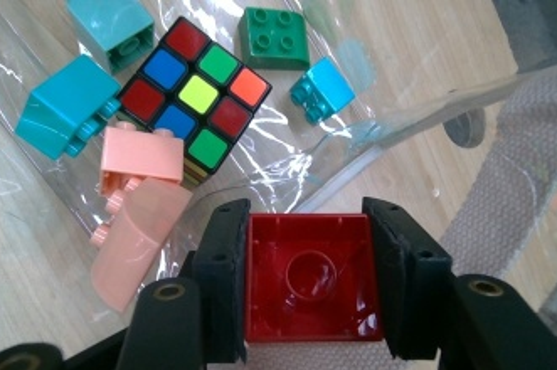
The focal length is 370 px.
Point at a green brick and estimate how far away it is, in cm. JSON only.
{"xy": [275, 39], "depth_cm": 23.0}
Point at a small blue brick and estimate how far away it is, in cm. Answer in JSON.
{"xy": [323, 91], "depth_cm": 22.6}
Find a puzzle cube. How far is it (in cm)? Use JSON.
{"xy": [194, 96], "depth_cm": 17.2}
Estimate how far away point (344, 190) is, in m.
0.26
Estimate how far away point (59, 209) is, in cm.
20.1
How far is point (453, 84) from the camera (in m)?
0.30
